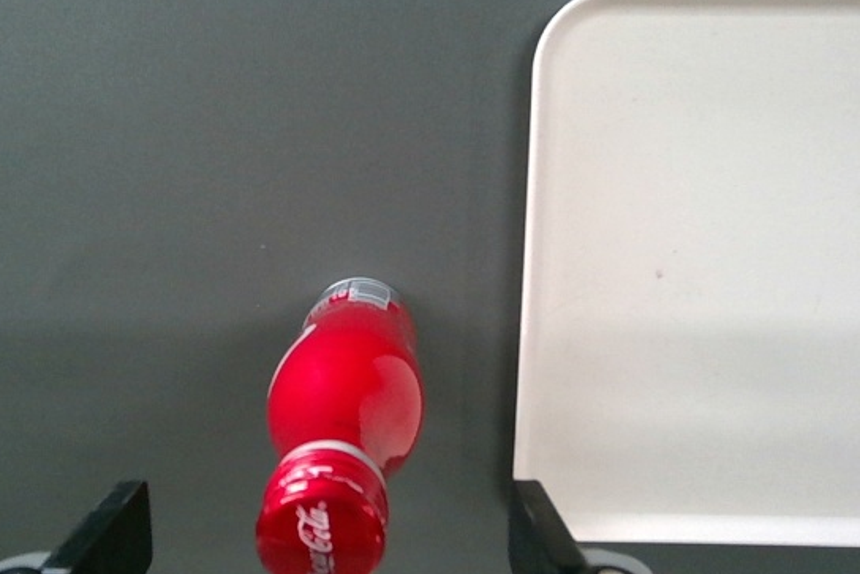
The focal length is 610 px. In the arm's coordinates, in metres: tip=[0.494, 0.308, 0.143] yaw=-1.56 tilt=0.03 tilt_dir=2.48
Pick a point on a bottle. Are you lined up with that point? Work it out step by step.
Bottle: pixel (342, 408)
Spot straight below the gripper: (323, 491)
Offset right in the image ≈ 0.004 m
Offset up in the image ≈ 0.016 m
Image right, in the arm's axes = (cos(yaw), sin(yaw)) = (cos(-1.56), sin(-1.56)) = (0.011, -1.000)
Image up, in the arm's axes = (-sin(yaw), cos(yaw)) = (1.000, 0.011)
Move = offset right × image right + offset up × image up = 0.004 × (0.011, -1.000) + 0.016 × (1.000, 0.011) = (0.016, -0.004) m
Goal = tip + move = (0.494, 0.308) + (0.016, -0.004) = (0.510, 0.304) m
Length of the move = √(0.016² + (-0.004)²) = 0.016 m
Lined up (within 0.02 m)? 0.016 < 0.02, so yes
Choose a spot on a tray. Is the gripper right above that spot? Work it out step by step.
Tray: pixel (688, 250)
Spot straight below the gripper: (323, 491)
Offset right in the image ≈ 0.168 m
Offset up in the image ≈ 0.044 m
Image right, in the arm's axes = (cos(yaw), sin(yaw)) = (cos(-1.56), sin(-1.56)) = (0.011, -1.000)
Image up, in the arm's axes = (-sin(yaw), cos(yaw)) = (1.000, 0.011)
Move = offset right × image right + offset up × image up = 0.168 × (0.011, -1.000) + 0.044 × (1.000, 0.011) = (0.046, -0.168) m
Goal = tip + move = (0.494, 0.308) + (0.046, -0.168) = (0.540, 0.140) m
Length of the move = √(0.046² + (-0.168)²) = 0.174 m
Lined up (within 0.02 m)? 0.174 ≥ 0.02, so no
